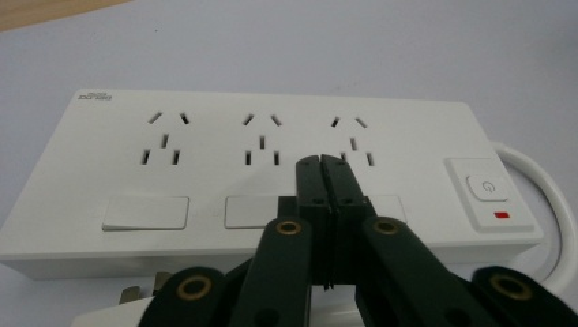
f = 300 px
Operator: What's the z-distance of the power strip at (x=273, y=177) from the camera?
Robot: 12.7 centimetres
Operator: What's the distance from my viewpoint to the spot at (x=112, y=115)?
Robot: 13.9 centimetres
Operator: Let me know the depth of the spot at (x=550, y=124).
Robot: 20.5 centimetres
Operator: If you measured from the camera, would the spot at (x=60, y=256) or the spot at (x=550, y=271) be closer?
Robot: The spot at (x=60, y=256)
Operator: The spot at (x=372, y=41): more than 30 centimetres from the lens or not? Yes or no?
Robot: No
